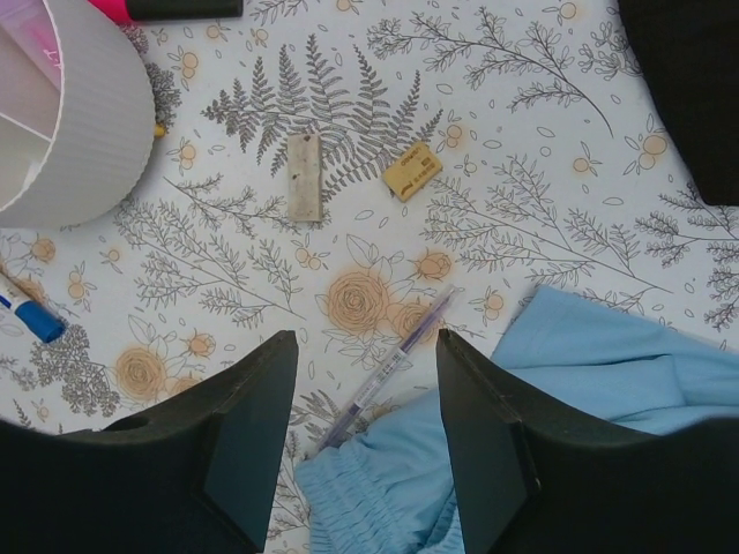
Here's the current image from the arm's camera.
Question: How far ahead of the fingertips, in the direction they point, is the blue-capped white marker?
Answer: 105 millimetres

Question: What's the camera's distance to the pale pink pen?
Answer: 223 millimetres

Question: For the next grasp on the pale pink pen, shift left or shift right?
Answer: Left

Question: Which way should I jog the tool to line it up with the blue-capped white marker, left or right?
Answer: Left

